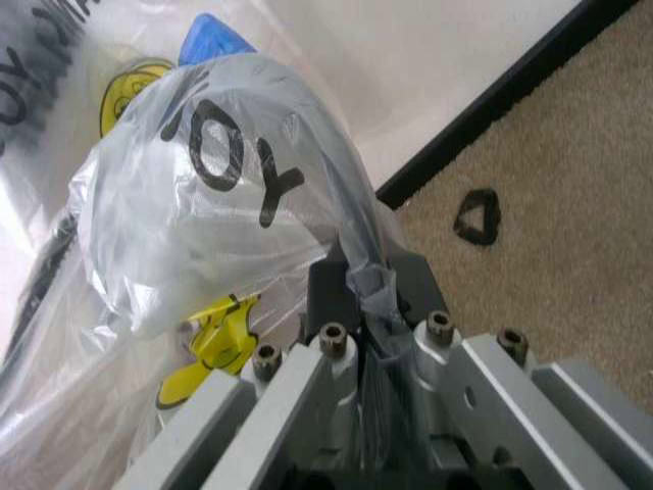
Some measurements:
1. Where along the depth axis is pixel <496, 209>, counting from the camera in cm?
45.3
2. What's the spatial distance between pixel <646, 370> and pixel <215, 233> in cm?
40.0
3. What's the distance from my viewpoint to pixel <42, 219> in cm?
31.0
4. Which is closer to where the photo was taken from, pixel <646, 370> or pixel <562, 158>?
pixel <646, 370>
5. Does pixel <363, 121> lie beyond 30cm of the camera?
yes
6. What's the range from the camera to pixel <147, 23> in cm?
28.1
